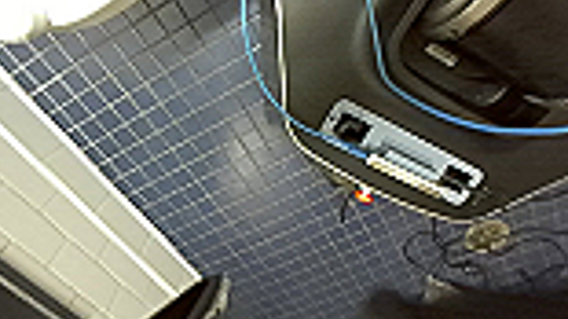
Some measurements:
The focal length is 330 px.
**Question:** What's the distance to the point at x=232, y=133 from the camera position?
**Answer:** Approximately 74.8cm.

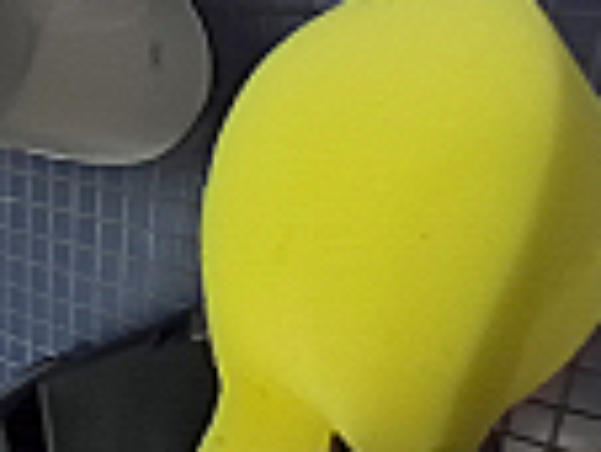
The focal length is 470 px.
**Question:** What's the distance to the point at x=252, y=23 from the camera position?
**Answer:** Approximately 57.8cm.

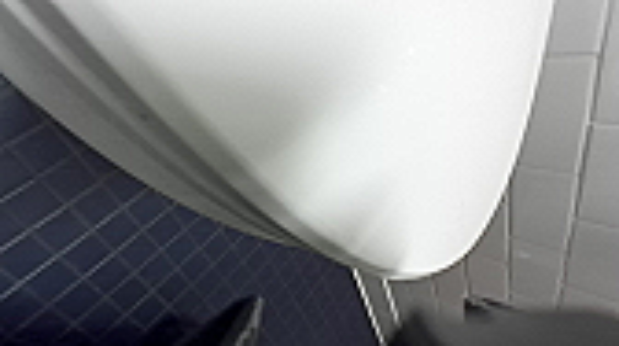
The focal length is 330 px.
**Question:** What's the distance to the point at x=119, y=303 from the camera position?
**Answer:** Approximately 51.5cm.

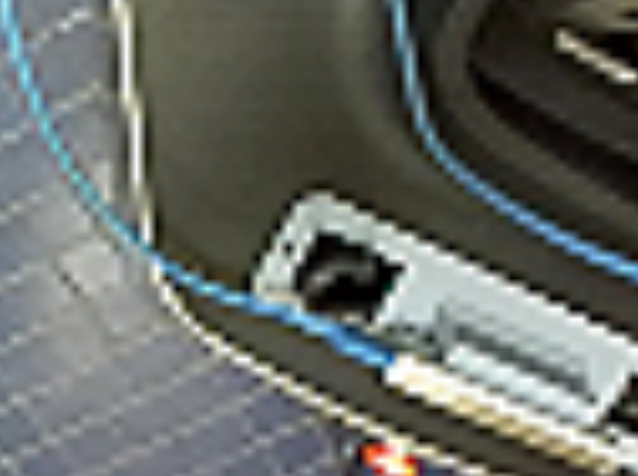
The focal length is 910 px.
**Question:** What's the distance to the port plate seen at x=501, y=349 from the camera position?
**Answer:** Approximately 37.4cm.

